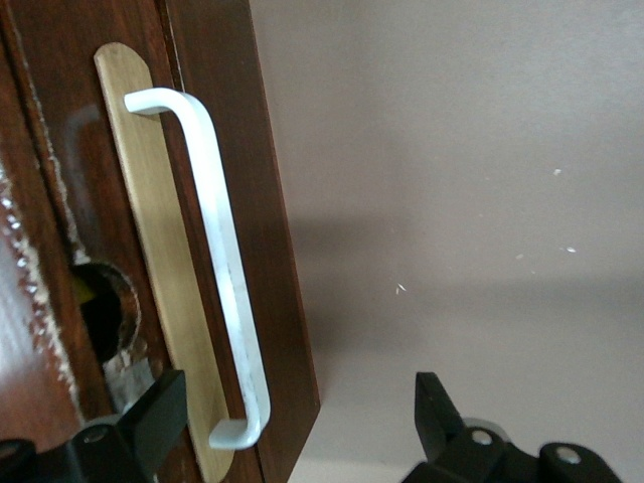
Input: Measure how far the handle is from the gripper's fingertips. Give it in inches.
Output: 2.0
